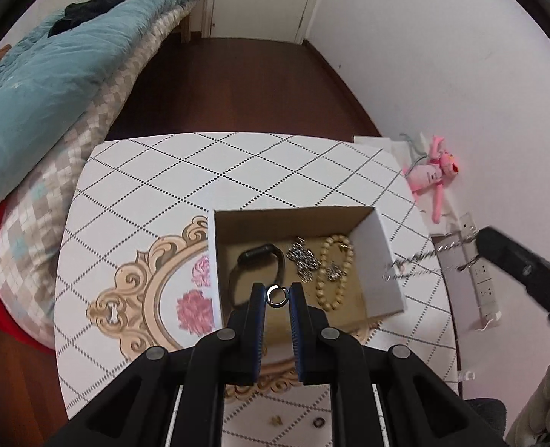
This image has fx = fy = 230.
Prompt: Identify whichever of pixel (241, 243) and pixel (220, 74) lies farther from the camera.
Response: pixel (220, 74)

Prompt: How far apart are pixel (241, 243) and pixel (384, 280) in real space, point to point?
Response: ~0.163 m

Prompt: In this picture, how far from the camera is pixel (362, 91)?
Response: ~1.125 m

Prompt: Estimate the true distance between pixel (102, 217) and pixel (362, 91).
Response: ~1.381 m

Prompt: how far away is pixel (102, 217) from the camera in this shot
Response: ~0.236 m

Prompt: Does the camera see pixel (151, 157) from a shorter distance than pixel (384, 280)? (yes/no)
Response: no

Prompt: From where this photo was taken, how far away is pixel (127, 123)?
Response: ~0.869 m

